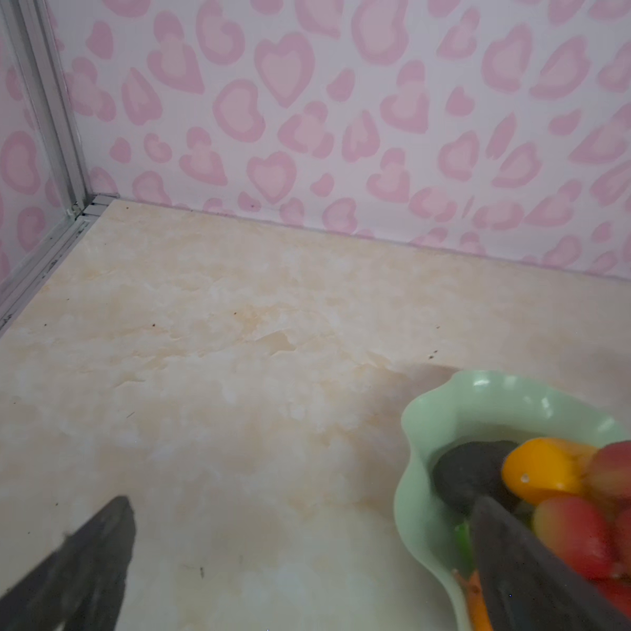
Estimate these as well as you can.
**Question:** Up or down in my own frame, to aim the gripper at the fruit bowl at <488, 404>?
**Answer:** Down.

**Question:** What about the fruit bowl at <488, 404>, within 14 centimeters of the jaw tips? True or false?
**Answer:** False.

